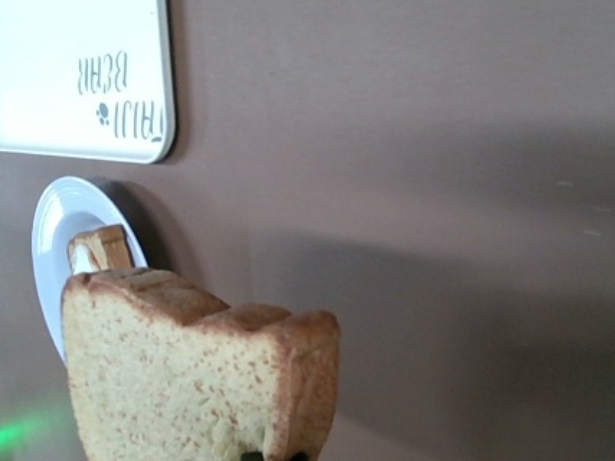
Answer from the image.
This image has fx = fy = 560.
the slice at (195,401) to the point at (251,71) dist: 0.25 metres.
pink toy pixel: Pink toy not found.
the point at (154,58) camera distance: 0.42 metres.
